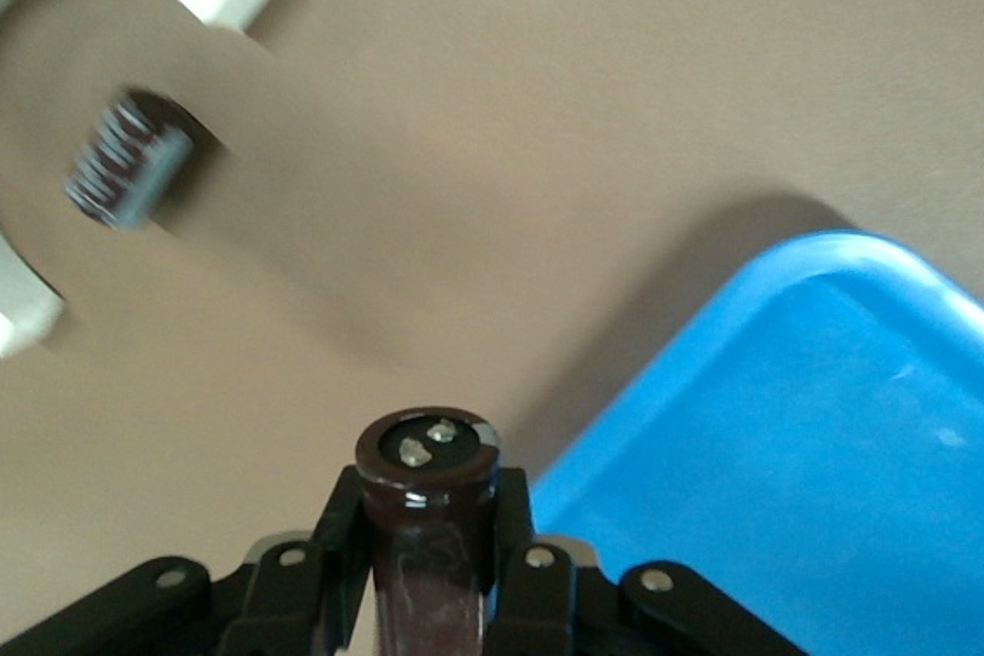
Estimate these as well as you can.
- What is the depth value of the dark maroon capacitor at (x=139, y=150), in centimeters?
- 23.6 cm
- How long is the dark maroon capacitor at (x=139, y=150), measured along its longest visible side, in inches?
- 2.0 in
